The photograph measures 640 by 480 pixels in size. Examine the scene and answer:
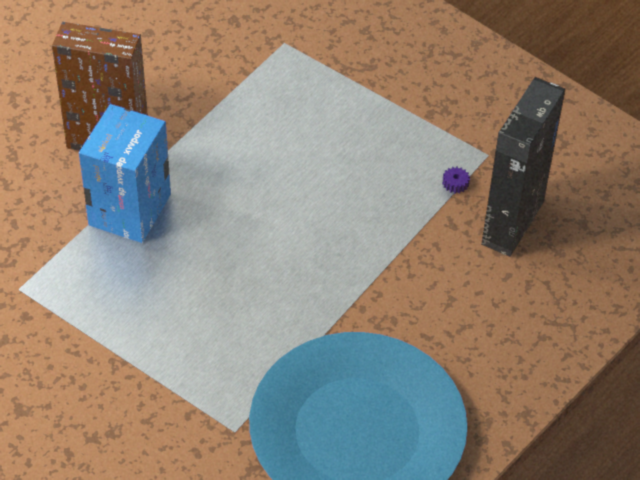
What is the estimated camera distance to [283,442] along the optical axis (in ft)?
5.546

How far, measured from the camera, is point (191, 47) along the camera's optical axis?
80.24 inches

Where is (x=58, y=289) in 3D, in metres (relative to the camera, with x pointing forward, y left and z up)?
(1.811, 0.276, -0.052)

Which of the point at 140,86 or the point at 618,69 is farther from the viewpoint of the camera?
the point at 618,69

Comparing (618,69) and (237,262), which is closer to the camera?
(237,262)

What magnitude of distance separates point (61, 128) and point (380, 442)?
546mm

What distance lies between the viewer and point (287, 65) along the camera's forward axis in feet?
6.631

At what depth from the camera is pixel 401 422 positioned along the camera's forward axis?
5.623 feet

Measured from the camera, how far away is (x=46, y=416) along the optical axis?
5.625 feet

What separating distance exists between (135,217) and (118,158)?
8.1 cm

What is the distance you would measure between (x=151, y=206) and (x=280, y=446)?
0.319m

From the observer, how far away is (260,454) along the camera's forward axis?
65.72 inches

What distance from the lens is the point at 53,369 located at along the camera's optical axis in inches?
68.88

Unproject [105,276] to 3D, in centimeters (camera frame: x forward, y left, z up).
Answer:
(182.3, 22.8, -3.9)

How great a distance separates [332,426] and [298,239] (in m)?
0.242

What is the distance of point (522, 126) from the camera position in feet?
5.654

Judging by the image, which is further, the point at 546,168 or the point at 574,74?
the point at 574,74
